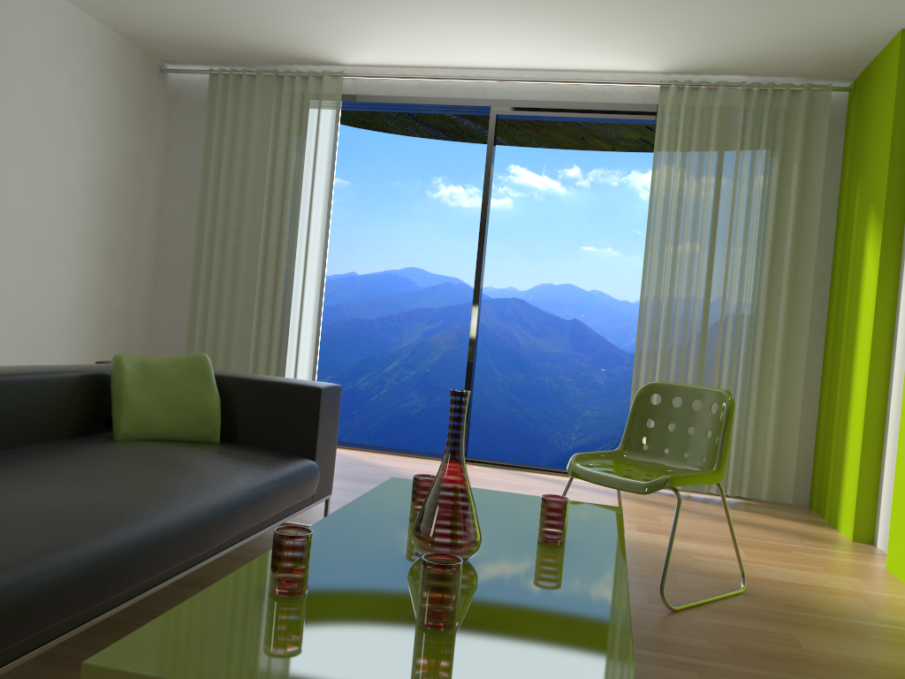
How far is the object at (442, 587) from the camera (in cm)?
143.8
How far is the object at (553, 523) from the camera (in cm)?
210.3
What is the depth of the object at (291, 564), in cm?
153.5
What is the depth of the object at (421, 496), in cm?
223.0
